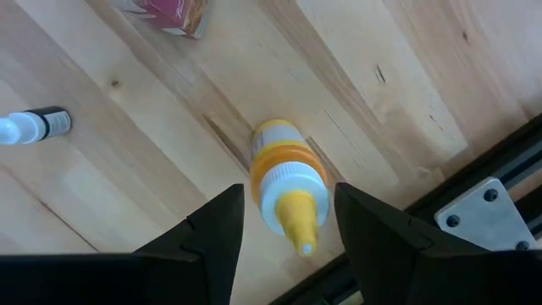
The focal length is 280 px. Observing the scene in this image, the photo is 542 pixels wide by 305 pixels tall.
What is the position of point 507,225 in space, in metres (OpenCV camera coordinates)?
(0.167, 0.052, 0.192)

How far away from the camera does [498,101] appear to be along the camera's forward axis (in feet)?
0.635

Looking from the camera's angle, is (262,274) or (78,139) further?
(262,274)

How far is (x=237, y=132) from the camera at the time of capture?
19.1 centimetres

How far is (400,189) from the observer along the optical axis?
8.21 inches

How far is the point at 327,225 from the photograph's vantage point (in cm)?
21.4

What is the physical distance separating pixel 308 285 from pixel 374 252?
6.52 inches

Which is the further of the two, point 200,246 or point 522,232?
point 522,232

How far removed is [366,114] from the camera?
19.2 cm

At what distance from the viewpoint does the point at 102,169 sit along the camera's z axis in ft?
0.634

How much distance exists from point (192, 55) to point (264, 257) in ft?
0.518

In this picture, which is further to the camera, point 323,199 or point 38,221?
point 38,221

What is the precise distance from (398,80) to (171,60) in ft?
0.495

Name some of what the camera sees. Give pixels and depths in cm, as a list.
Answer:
- metal frame rail [473,183]: 18.9 cm
- orange label [274,154]: 12.1 cm
- wooden table [118,161]: 19.2 cm

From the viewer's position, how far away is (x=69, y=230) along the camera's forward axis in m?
0.205

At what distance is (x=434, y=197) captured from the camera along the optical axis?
205 mm

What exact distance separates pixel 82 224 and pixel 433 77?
27.3 centimetres

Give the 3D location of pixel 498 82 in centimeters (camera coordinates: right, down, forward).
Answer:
(15.9, -4.8, 19.0)
